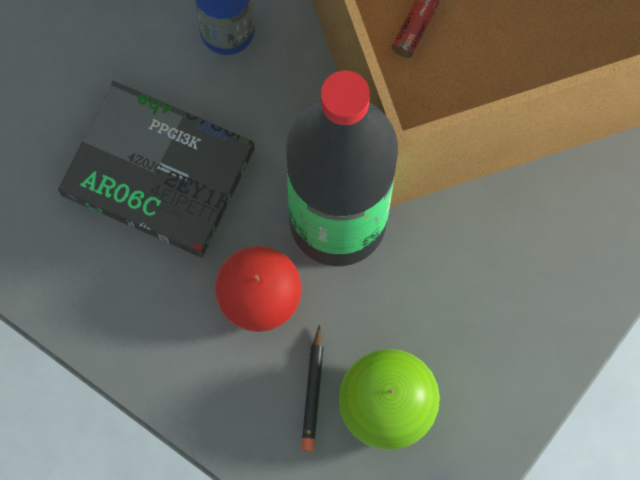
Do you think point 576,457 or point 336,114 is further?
point 576,457

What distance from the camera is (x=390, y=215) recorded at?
1.414 meters

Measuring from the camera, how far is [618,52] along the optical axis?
1.445 m

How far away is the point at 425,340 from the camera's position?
54.72 inches

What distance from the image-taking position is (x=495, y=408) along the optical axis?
137.7 centimetres

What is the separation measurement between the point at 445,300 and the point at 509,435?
11.4 cm

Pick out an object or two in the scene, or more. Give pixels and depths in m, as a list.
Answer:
- pen (312, 393): 1.369 m
- bottle (340, 173): 1.199 m

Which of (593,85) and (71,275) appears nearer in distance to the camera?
(593,85)

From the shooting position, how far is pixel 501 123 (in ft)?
4.238

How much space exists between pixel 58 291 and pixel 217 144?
0.547ft

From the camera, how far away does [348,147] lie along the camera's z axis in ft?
3.865

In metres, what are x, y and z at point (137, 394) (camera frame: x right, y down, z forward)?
(-0.138, 0.117, 1.378)

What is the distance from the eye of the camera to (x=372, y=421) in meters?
1.313

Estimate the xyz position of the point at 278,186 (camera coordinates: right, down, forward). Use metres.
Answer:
(-0.032, -0.042, 1.419)

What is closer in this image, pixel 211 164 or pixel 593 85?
pixel 593 85

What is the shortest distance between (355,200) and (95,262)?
0.271m

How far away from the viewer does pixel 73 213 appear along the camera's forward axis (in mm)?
1413

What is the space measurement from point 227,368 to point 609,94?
0.353 metres
